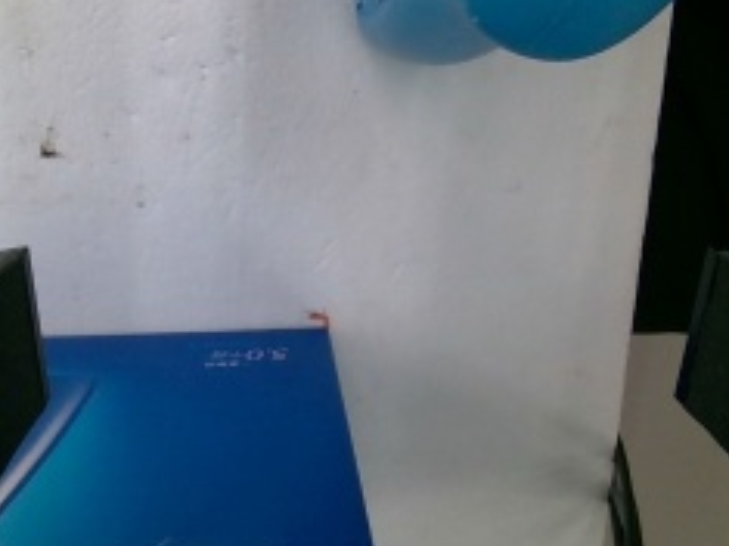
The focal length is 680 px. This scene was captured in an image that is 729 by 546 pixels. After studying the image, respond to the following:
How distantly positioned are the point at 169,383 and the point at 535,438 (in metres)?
0.183

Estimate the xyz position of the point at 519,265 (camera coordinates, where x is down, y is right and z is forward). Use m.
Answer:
(-0.004, 0.068, 0.308)

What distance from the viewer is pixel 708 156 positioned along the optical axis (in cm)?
36.2

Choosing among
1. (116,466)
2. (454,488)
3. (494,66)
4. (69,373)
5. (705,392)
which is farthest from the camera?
(454,488)

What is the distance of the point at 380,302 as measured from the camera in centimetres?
30.4

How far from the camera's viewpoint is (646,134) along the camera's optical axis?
11.77 inches

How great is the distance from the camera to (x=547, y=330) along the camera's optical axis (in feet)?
1.050

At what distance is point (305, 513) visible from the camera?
0.177 meters

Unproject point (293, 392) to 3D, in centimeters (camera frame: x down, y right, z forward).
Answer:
(4.3, -2.6, 24.2)

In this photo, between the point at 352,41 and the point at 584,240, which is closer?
the point at 352,41

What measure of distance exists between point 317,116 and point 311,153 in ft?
0.051

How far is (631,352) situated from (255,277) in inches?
9.80

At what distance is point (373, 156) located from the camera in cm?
28.4

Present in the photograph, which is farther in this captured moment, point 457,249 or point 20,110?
point 457,249

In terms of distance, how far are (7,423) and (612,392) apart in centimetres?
30.1

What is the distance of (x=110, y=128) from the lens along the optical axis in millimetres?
265

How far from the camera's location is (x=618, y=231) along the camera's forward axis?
0.310 m

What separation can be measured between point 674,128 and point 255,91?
0.220 metres

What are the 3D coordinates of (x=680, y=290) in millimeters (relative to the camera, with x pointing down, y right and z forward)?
(9, 176, 395)

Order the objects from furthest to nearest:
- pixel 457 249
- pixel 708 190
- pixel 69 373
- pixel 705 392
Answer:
pixel 708 190
pixel 457 249
pixel 69 373
pixel 705 392

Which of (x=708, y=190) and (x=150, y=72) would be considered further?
(x=708, y=190)

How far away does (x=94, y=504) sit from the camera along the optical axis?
0.579 feet

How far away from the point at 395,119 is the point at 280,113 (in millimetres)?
48
